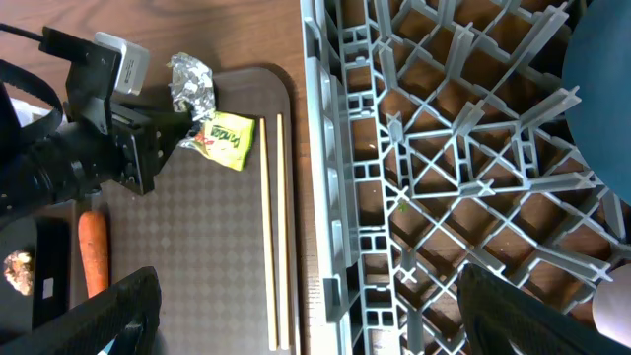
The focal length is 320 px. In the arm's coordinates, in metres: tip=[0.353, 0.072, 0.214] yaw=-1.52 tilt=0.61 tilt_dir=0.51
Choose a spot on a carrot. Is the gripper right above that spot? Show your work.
Carrot: at (93, 228)
Spot straight below the gripper: (381, 238)
Gap right in the image ≈ -0.337 m
Gap up in the image ≈ 0.003 m
Image right, in the arm's axes = (cos(yaw), sin(yaw)) = (cos(-1.52), sin(-1.52)) = (0.051, -0.999)
Image up, in the arm's axes = (-sin(yaw), cos(yaw)) = (0.999, 0.051)
Move = gap right × image right + gap up × image up = -0.337 × (0.051, -0.999) + 0.003 × (0.999, 0.051) = (-0.014, 0.337) m
New position = tip + move = (0.353, 0.072) + (-0.014, 0.337) = (0.339, 0.409) m
Distance to move = √((-0.014)² + 0.337²) = 0.337 m
Lined up (within 0.02 m)? 0.337 ≥ 0.02, so no
